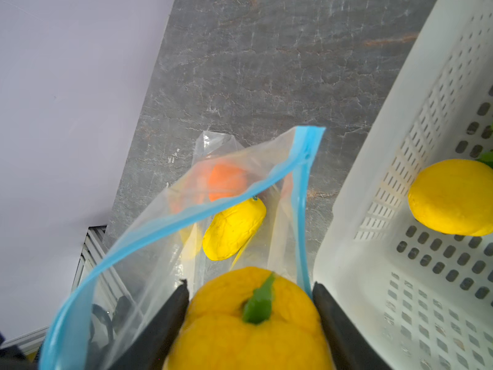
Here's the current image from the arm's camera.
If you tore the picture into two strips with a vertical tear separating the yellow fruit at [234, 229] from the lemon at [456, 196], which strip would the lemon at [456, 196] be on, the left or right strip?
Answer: Right.
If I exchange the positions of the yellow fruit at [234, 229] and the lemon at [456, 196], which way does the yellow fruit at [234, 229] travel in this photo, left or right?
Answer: Right.
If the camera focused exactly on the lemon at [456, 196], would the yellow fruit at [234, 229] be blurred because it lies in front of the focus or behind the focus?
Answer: Behind the focus.
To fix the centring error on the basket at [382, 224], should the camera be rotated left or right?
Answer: Right.
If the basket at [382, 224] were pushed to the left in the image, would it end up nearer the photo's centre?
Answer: Yes.
